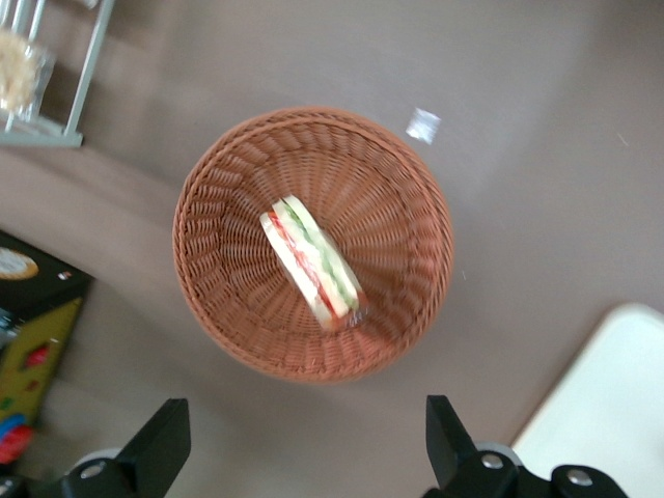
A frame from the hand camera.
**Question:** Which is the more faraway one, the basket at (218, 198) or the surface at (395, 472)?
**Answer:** The surface at (395, 472) is more distant.

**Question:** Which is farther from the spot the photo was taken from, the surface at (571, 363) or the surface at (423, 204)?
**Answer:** Looks like the surface at (571, 363).

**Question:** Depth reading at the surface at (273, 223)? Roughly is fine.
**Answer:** The depth is 17 in.

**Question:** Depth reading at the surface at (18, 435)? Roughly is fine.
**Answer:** Looks like 20 in.

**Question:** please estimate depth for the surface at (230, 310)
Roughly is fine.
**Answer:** The surface at (230, 310) sits about 18 in away.

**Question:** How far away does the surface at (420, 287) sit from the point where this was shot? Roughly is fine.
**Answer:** The camera is 17 in from the surface at (420, 287).

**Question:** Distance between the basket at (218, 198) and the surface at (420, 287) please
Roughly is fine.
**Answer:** Straight line: 10 in.

